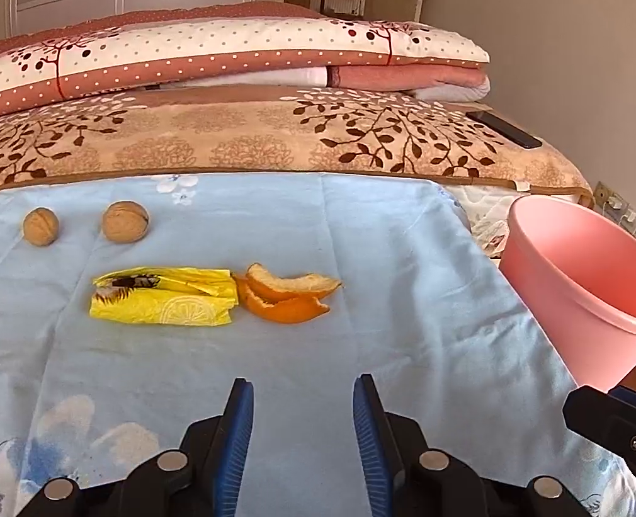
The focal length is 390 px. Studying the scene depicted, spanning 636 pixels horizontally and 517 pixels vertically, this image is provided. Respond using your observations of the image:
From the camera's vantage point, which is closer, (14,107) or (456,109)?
(14,107)

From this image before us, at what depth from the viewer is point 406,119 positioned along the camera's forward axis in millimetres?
596

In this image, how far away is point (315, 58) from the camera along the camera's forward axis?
642 mm

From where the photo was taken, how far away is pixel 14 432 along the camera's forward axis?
146 mm

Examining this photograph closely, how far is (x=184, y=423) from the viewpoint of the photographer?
0.178 meters

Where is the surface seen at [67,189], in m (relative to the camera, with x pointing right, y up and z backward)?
(-0.250, 0.074, -0.328)

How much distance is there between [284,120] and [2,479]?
52.6 cm

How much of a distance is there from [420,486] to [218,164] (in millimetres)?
452

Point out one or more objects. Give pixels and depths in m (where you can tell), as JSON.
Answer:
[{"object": "bed", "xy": [238, 138], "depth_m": 0.483}, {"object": "pink bin", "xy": [594, 293]}, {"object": "yellow wrapper", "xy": [163, 297], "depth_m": 0.218}, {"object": "light blue cloth", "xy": [364, 252], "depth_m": 0.321}, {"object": "black phone", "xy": [503, 129], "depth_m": 0.651}]

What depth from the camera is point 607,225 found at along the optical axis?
38.4cm

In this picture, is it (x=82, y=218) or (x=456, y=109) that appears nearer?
(x=82, y=218)

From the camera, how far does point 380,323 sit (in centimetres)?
25.5

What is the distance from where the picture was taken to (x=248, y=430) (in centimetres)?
10.2

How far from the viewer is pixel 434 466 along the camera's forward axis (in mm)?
73

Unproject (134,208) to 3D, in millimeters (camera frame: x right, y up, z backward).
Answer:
(-145, 42, -283)

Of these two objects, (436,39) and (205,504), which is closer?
(205,504)

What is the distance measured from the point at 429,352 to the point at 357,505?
112 millimetres

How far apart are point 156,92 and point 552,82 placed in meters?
1.648
